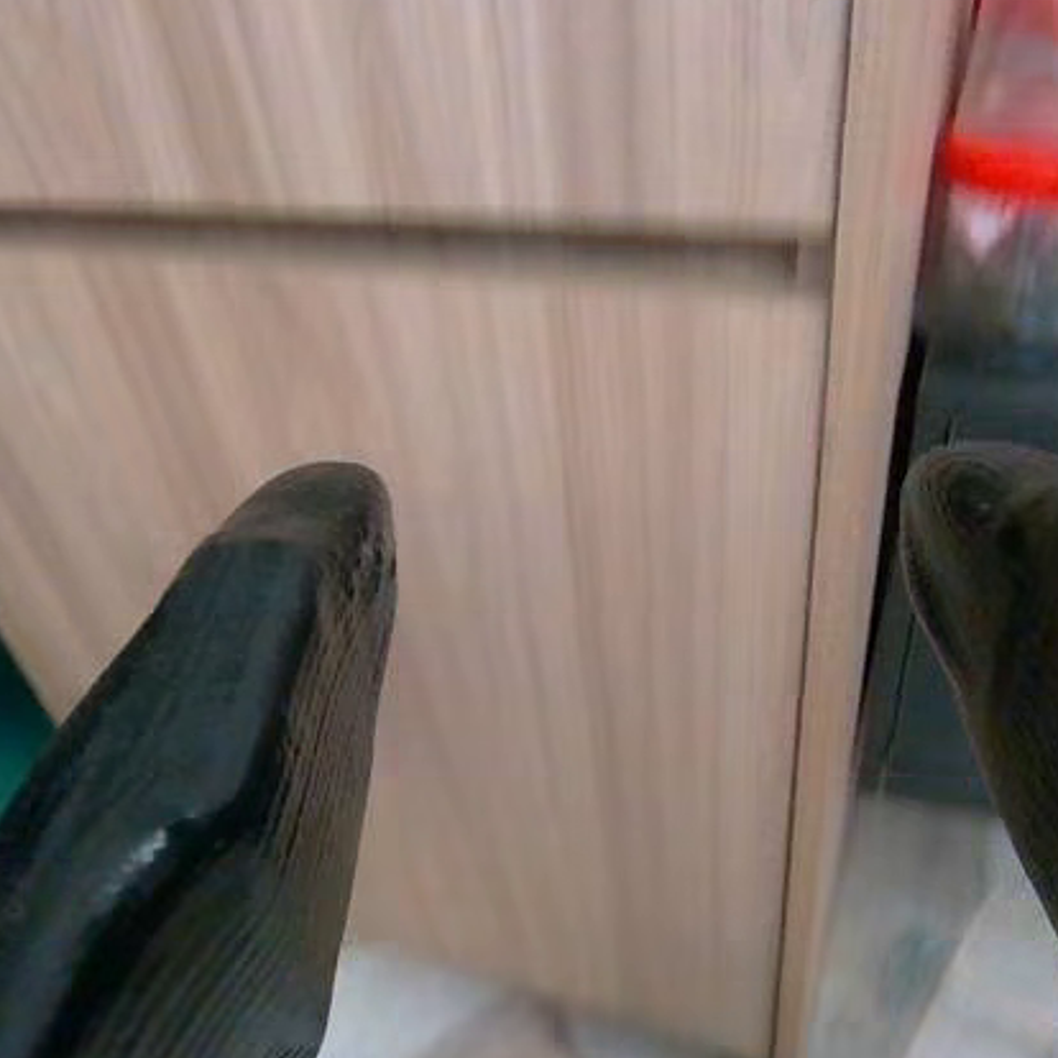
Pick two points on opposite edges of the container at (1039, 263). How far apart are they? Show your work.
Real size ≈ 10.3 cm
Edge pixels: (1027, 367), (1053, 151)
Size in pixels = √((1053 - 1027)² + (367 - 151)²) = 218 px
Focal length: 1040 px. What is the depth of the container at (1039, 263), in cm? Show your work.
Distance = focal length × real size / size in pixels = 1040 × 10.3 / 218 = 49.1 cm
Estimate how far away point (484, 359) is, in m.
0.41
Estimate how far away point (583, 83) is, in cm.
32.1
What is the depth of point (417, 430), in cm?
44.2
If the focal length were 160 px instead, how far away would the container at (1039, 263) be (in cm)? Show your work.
Distance = focal length × real size / size in pixels = 160 × 10.3 / 218 = 7.6 cm
